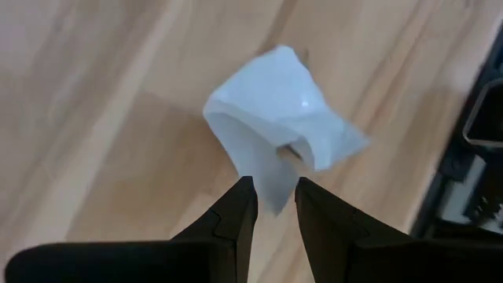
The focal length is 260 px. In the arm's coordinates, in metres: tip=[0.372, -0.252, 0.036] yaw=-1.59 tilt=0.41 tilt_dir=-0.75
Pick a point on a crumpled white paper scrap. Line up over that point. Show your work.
Crumpled white paper scrap: at (275, 130)
Where the gripper would land: (257, 177)
Error right in the picture: about 0.009 m
Error up in the picture: about 0.025 m
Picture right, in the arm's axes = (cos(yaw), sin(yaw)) = (cos(-1.59), sin(-1.59)) = (-0.019, -1.000)
Picture up, in the arm's axes = (-sin(yaw), cos(yaw)) = (1.000, -0.019)
Move = error right * picture right + error up * picture up = 0.009 * (-0.019, -1.000) + 0.025 * (1.000, -0.019) = (0.025, -0.009) m
Goal = tip + move = (0.372, -0.252) + (0.025, -0.009) = (0.397, -0.261) m
Length of the move = sqrt(0.025^2 + (-0.009)^2) = 0.027 m
Already lined up (within 0.02 m)? 0.027 >= 0.02, so no
